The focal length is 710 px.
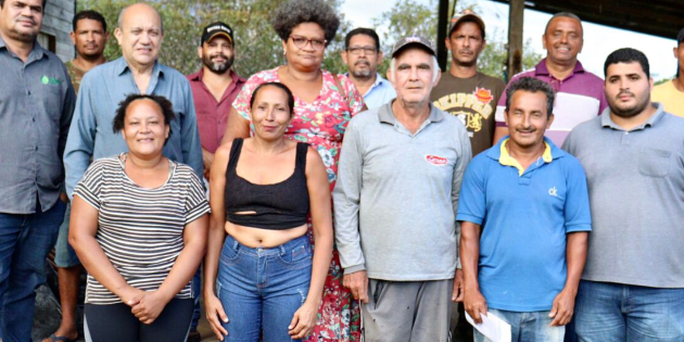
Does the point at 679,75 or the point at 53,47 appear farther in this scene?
the point at 53,47

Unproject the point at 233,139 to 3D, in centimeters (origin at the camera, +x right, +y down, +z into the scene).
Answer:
(-50, -15, 330)

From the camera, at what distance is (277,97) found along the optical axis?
314 cm

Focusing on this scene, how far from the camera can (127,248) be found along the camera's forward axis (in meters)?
3.08

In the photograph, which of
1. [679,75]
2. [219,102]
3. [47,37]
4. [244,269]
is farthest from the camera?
[47,37]

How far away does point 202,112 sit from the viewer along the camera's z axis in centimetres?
530

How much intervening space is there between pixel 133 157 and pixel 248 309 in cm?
86

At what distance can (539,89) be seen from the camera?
10.5ft

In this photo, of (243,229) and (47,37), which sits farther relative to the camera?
(47,37)

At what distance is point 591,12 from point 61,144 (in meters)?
11.2

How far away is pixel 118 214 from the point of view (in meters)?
3.05

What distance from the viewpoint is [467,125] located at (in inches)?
162

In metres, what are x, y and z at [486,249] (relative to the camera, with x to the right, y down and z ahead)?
(0.65, 0.35, 3.19)

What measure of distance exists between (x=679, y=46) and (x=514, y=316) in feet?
6.92

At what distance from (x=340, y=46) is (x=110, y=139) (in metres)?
16.9

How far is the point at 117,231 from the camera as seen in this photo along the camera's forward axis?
3074mm

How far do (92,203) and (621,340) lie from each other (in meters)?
2.46

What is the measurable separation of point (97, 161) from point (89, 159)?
1.83 feet

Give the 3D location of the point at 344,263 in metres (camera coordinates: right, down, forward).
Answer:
(0.01, 0.42, 3.23)

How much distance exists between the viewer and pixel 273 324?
3156 millimetres

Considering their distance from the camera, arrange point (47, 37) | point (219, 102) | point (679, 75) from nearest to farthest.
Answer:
point (679, 75) < point (219, 102) < point (47, 37)

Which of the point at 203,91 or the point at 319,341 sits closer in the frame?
the point at 319,341

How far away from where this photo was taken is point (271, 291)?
315 centimetres
